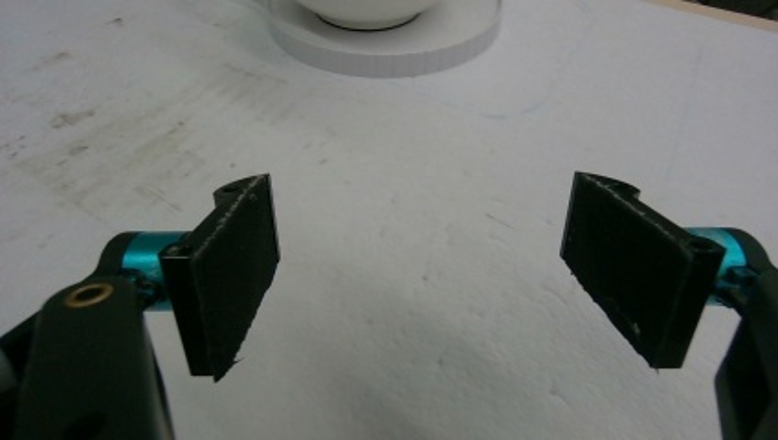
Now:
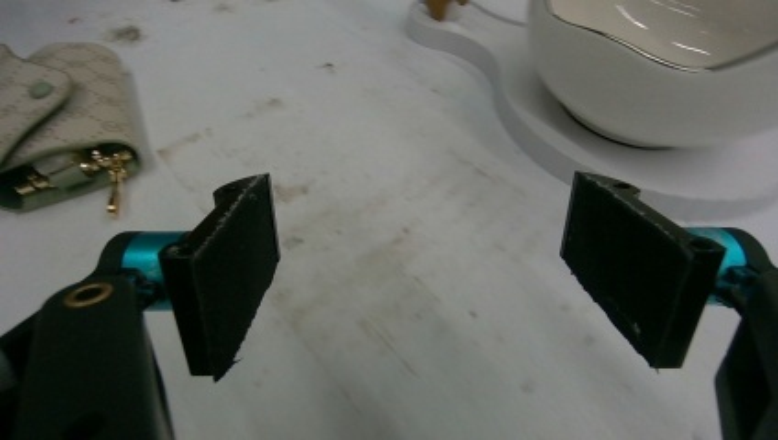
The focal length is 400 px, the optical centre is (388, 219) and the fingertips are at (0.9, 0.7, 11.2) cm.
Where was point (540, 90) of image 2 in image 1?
[297, 8]
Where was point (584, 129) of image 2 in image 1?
[331, 27]
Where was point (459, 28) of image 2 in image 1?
out of view
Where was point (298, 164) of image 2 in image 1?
[85, 96]
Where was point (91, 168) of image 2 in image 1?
out of view
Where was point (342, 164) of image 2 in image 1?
[126, 89]
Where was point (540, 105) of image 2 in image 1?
[299, 18]
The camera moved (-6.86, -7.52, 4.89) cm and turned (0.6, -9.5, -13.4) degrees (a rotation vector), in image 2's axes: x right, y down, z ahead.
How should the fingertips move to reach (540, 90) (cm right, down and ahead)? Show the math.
Match in image 1: (297, 8)
Lens distortion: small
With the camera's turn undone = (297, 8) rotated by (-0.6, 9.5, 13.4) degrees = (414, 9)
Disparity in x = 414 - 540 = -126 px
Pixels from centre = 414 - 388 = 26 px
Depth = (focal length × move right - pixels from centre × move ahead) / disparity = (400 × (-6.86) - 26 × 4.89) / (-126) = (-2744 - 127.14) / (-126) = -2871.14 / (-126) = 22.8 cm
Right of the camera = (x - centre x) × depth / focal length = (540 - 388) × 22.8 / 400 = 8.7 cm
Down from the camera = (y - centre y) × depth / focal length = (90 - 219) × 22.8 / 400 = -7.4 cm
Offset = (right, down, depth) - fingertips = (8.7, -7.4, 22.8) - (0.9, 0.7, 11.2) = (7.8, -8.1, 11.6) cm
Is that point where the fingertips would close? no
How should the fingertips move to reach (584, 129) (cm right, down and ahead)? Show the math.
Match in image 1: (331, 27)
Lens distortion: small
With the camera's turn undone = (331, 27) rotated by (-0.6, 9.5, 13.4) degrees = (442, 32)
Disparity in x = 442 - 584 = -142 px
Pixels from centre = 442 - 388 = 54 px
Depth = (focal length × move right - pixels from centre × move ahead) / disparity = (400 × (-6.86) - 54 × 4.89) / (-142) = (-2744 - 264.06) / (-142) = -3008.06 / (-142) = 21.2 cm
Right of the camera = (x - centre x) × depth / focal length = (584 - 388) × 21.2 / 400 = 10.4 cm
Down from the camera = (y - centre y) × depth / focal length = (129 - 219) × 21.2 / 400 = -4.8 cm
Offset = (right, down, depth) - fingertips = (10.4, -4.8, 21.2) - (0.9, 0.7, 11.2) = (9.5, -5.5, 10.0) cm
Is that point where the fingertips would close? no
